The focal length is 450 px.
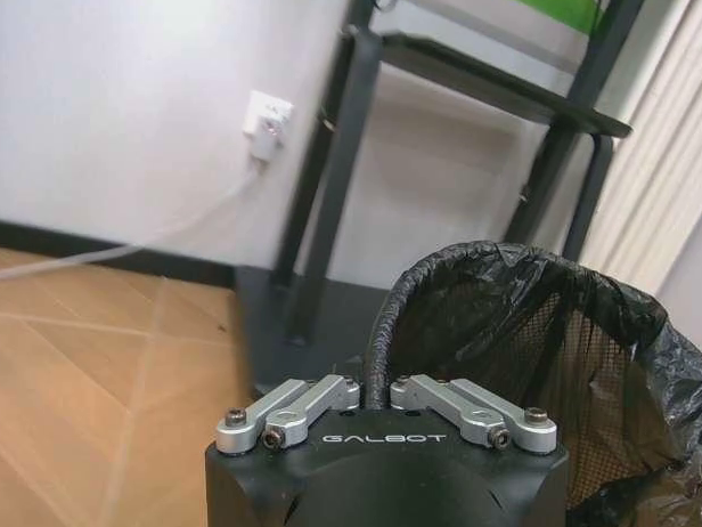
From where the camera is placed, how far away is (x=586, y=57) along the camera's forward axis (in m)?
0.941

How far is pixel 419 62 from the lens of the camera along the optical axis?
0.729 metres

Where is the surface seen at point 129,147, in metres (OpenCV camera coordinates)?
(-0.435, -0.227, 0.875)

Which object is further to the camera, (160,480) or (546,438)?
(160,480)

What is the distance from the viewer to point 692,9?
909mm

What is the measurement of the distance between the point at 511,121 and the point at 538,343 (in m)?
0.918

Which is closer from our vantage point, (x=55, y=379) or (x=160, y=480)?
(x=160, y=480)

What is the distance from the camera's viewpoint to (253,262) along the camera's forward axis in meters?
1.034

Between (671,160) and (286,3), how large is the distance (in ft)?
2.996

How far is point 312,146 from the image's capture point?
826 mm

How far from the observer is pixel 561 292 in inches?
10.16

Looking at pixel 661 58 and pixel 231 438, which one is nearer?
pixel 231 438

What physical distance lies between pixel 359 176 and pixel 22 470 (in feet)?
2.547

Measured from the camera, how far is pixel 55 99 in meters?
0.813

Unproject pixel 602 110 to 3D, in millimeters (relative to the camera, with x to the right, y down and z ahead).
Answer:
(573, -349, 1025)

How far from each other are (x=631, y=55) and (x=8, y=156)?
1.282 metres

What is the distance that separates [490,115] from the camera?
103.6 centimetres
